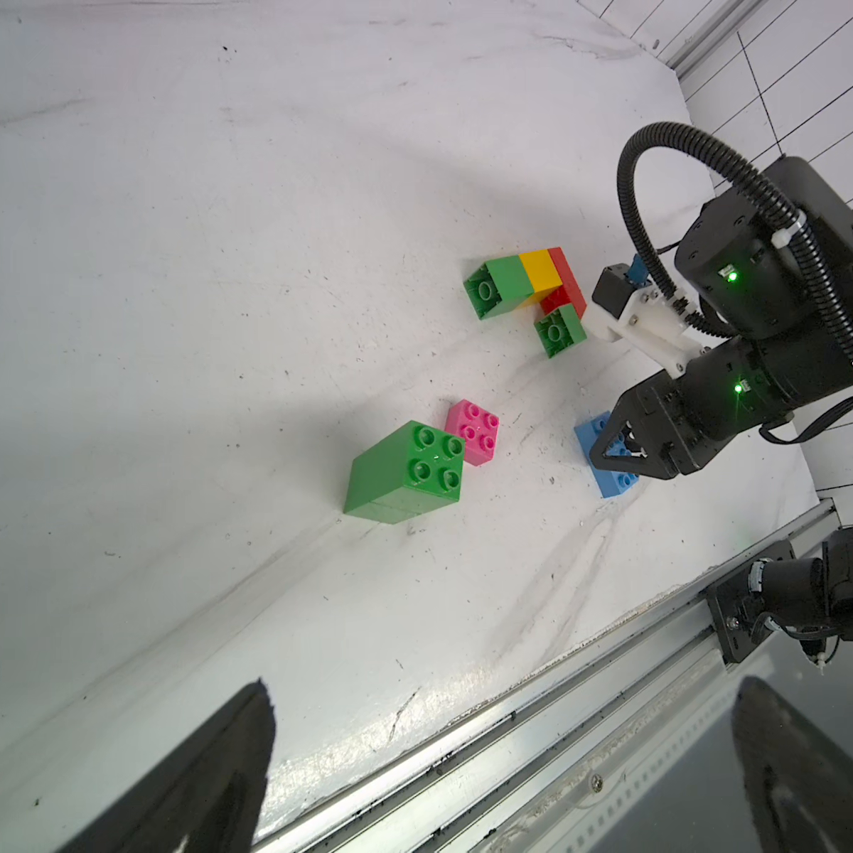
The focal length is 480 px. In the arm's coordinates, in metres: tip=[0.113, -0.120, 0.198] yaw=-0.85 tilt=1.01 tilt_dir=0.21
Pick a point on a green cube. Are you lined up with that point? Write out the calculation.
Green cube: pixel (405, 475)
Spot straight below the gripper: (250, 656)
Offset right in the picture ≈ 0.038 m
Offset up in the picture ≈ 0.073 m
Picture right, in the arm's axes = (cos(yaw), sin(yaw)) = (cos(-0.85), sin(-0.85)) = (0.660, -0.751)
Picture up, in the arm's axes = (-sin(yaw), cos(yaw)) = (0.751, 0.660)
Move = offset right × picture right + offset up × picture up = 0.038 × (0.660, -0.751) + 0.073 × (0.751, 0.660) = (0.080, 0.020) m
Target = tip + move = (0.113, -0.120) + (0.080, 0.020) = (0.193, -0.100) m
Length of the move = √(0.080² + 0.020²) = 0.082 m
Lined up (within 0.02 m)? 0.082 ≥ 0.02, so no
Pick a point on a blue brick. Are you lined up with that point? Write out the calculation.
Blue brick: pixel (613, 481)
Spot straight below the gripper: (250, 656)
Offset right in the picture ≈ 0.265 m
Offset up in the picture ≈ 0.118 m
Picture right, in the arm's axes = (cos(yaw), sin(yaw)) = (cos(-0.85), sin(-0.85)) = (0.660, -0.751)
Picture up, in the arm's axes = (-sin(yaw), cos(yaw)) = (0.751, 0.660)
Move = offset right × picture right + offset up × picture up = 0.265 × (0.660, -0.751) + 0.118 × (0.751, 0.660) = (0.264, -0.121) m
Target = tip + move = (0.113, -0.120) + (0.264, -0.121) = (0.377, -0.241) m
Length of the move = √(0.264² + (-0.121)²) = 0.290 m
Lined up (within 0.02 m)? 0.290 ≥ 0.02, so no
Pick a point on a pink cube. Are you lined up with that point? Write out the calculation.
Pink cube: pixel (471, 421)
Spot straight below the gripper: (250, 656)
Offset right in the picture ≈ 0.113 m
Offset up in the picture ≈ 0.132 m
Picture right, in the arm's axes = (cos(yaw), sin(yaw)) = (cos(-0.85), sin(-0.85)) = (0.660, -0.751)
Picture up, in the arm's axes = (-sin(yaw), cos(yaw)) = (0.751, 0.660)
Move = offset right × picture right + offset up × picture up = 0.113 × (0.660, -0.751) + 0.132 × (0.751, 0.660) = (0.174, 0.002) m
Target = tip + move = (0.113, -0.120) + (0.174, 0.002) = (0.287, -0.118) m
Length of the move = √(0.174² + 0.002²) = 0.174 m
Lined up (within 0.02 m)? 0.174 ≥ 0.02, so no
